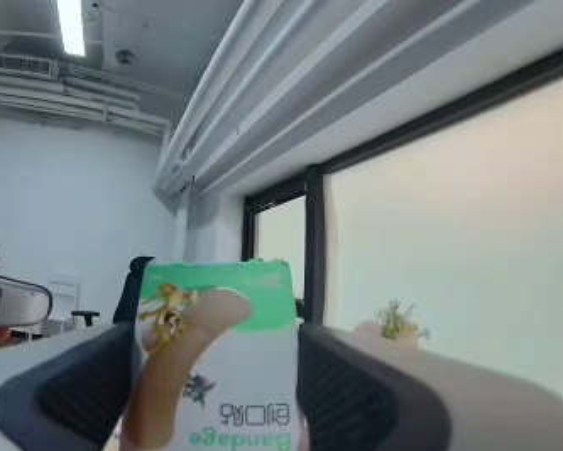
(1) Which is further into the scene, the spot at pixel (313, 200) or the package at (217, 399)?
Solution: the spot at pixel (313, 200)
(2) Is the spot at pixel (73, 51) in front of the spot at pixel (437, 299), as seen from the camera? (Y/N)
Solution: N
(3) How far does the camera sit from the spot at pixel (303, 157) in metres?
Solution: 1.52 m
